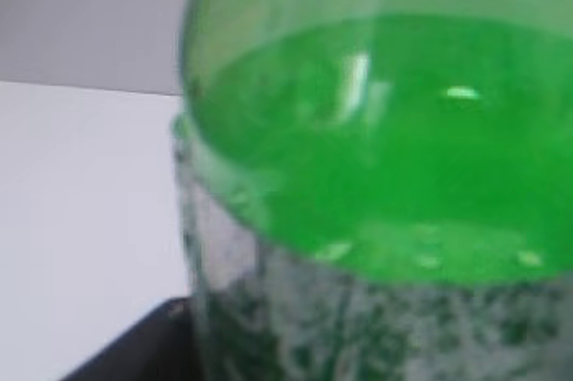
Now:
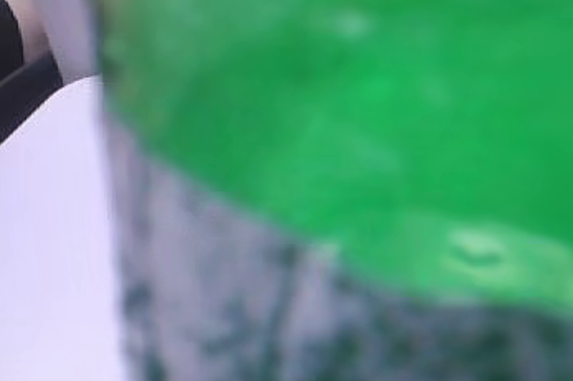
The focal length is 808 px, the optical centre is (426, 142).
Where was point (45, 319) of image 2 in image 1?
out of view
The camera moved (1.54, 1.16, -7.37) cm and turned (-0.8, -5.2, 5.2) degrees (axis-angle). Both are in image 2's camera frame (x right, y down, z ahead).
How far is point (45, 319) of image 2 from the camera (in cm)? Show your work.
In image 1: out of view, so can't triangulate
Estimated depth ≈ 28.4 cm
